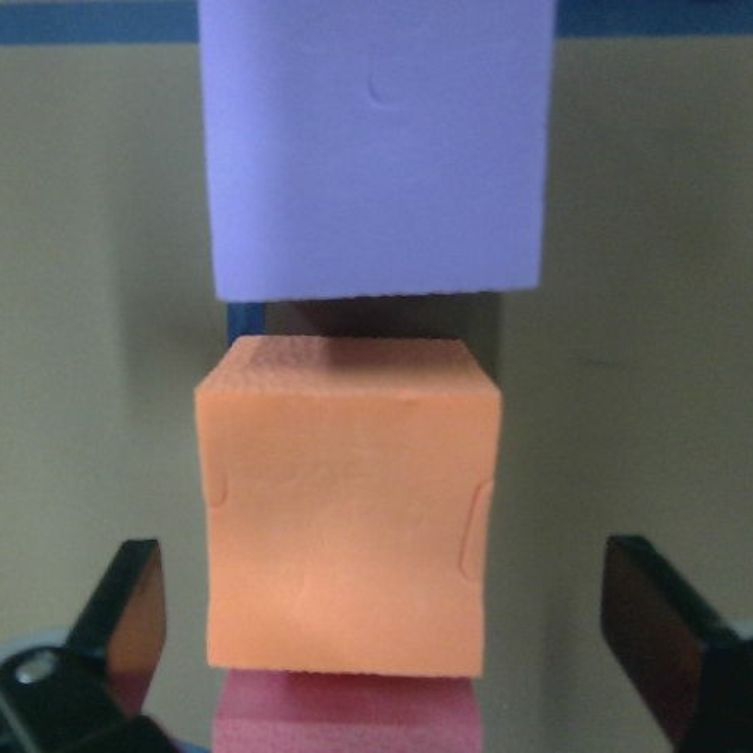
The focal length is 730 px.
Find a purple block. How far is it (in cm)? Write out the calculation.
Location: (377, 126)
Edge pixels: (207, 150), (545, 150)
Apparent size = 545 - 207 = 338 px
Physical size ≈ 5.8 cm
Distance = focal length · physical size / apparent size = 730 · 5.8 / 338 = 12.5 cm
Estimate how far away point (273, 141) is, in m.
0.125
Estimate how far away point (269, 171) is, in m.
0.127
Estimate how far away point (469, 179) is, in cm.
12.6
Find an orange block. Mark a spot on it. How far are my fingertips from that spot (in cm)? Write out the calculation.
Where the fingertips would meet: pixel (382, 552), depth ≈ 15.9 cm
Orange block: pixel (350, 451), depth ≈ 14.1 cm
Forward = object depth - fingertip depth = 14.1 - 15.9 = -1.8 cm
Right of the fingertips ≈ -0.7 cm
Down from the fingertips ≈ -2.4 cm
Distance = √(forward² + right² + down²) = √((-1.8)² + (-0.7)² + (-2.4)²) = 3.1 cm
